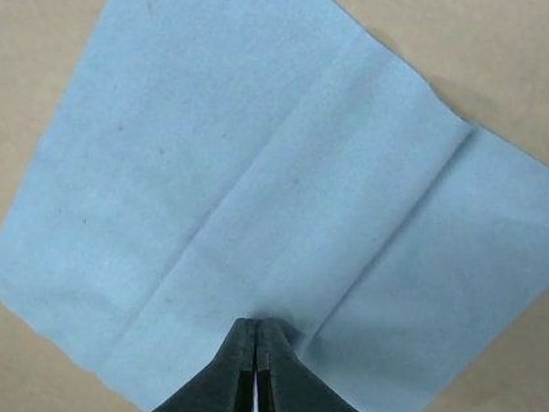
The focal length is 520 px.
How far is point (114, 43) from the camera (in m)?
0.127
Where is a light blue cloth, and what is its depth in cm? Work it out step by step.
Location: (244, 159)
Edges: (73, 77), (454, 375)
Size in the image = √((454 - 73)² + (375 - 77)²) = 484 px
True size ≈ 13.0 cm
Depth = focal length · true size / size in the image = 520 · 13.0 / 484 = 14.0 cm
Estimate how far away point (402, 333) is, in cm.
14.1
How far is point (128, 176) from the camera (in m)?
0.142
